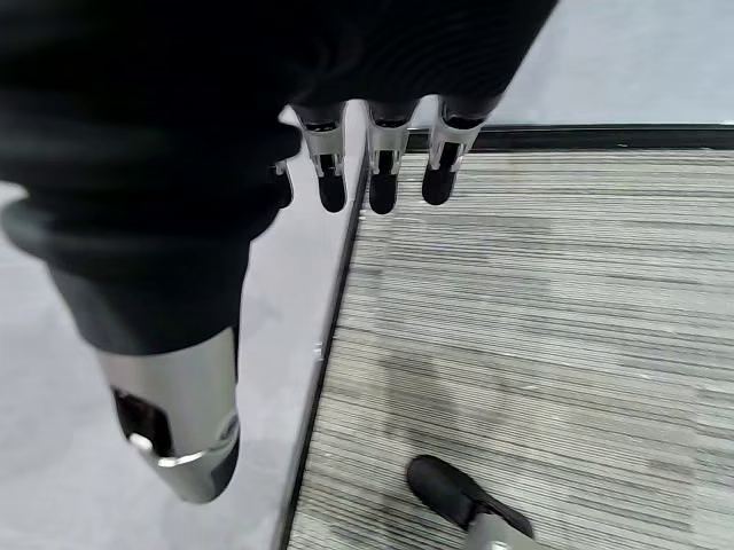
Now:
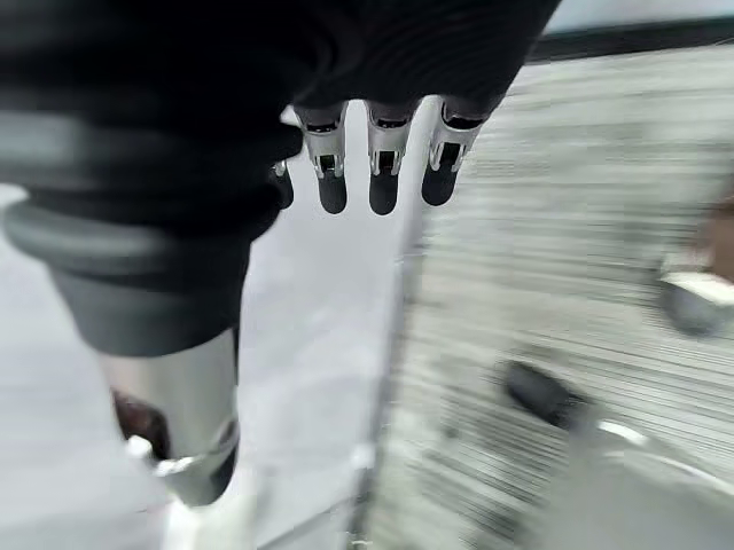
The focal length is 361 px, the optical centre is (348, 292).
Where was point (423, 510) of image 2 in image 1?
out of view
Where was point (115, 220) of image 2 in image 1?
on the gripper
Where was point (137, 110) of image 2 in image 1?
on the gripper
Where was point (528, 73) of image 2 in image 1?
hidden
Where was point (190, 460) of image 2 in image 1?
on the gripper
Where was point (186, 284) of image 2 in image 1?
on the gripper
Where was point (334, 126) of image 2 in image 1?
on the gripper
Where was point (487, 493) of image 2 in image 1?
out of view
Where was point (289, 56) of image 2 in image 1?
on the gripper
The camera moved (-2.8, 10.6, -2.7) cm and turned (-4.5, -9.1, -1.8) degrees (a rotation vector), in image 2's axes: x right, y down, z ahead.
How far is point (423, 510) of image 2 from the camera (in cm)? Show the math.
Match in image 1: out of view, so can't triangulate
Estimated depth ~ 62.8 cm
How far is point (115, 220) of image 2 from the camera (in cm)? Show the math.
Match in image 1: it moves with the camera, so can't triangulate
Estimated depth ~ 5.5 cm
